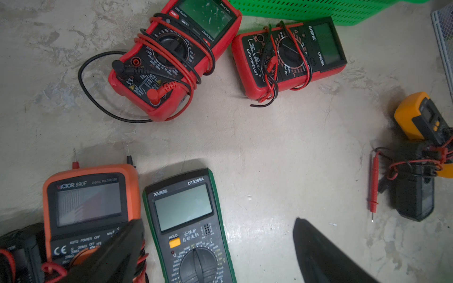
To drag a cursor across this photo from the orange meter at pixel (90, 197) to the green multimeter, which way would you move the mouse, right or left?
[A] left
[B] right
B
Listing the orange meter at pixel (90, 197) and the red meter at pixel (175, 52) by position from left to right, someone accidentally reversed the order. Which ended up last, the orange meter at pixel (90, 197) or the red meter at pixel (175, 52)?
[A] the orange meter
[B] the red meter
A
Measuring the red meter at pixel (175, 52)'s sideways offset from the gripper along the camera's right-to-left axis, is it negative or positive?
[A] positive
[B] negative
A
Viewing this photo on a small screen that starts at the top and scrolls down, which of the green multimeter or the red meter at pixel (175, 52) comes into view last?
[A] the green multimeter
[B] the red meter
A
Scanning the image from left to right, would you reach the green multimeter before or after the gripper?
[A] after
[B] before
B
